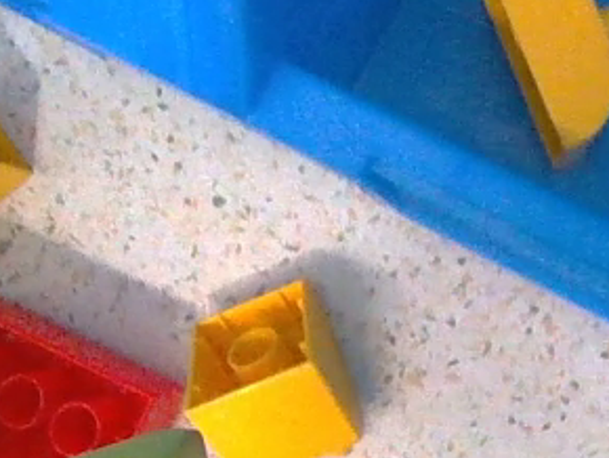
### Range to the point at (43, 213)? I need it in cm. Number only.
24.0

### I'd like to know the distance between the point at (358, 356) and the point at (43, 213). I need it in cm. Number only.
9.7

### Straight-line distance, the point at (597, 423) to the point at (248, 276)? I need it in cm. Number only.
9.6

### How far from the camera would you say the point at (597, 423) is? I need it in cm. Number only.
19.7

### What's the range from the camera to the point at (221, 303)? I need it in cm. Number only.
22.4

### Let me know the depth of the point at (248, 276). I need it in cm. Number only.
22.3

### Is the point at (460, 364) more in the foreground than the point at (76, 53)?
yep

